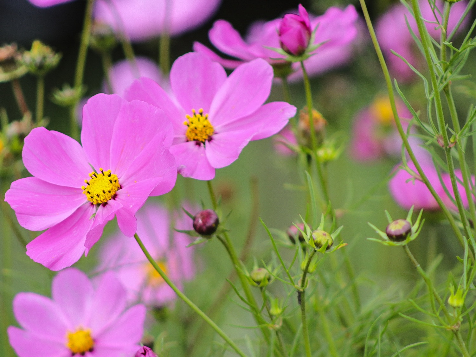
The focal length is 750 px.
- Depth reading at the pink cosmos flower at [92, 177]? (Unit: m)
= 0.297
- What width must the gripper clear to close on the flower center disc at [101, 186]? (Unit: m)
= 0.014
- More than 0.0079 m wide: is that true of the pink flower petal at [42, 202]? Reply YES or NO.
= YES
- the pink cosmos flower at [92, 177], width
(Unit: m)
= 0.073
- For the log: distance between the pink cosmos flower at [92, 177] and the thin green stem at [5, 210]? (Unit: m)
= 0.086
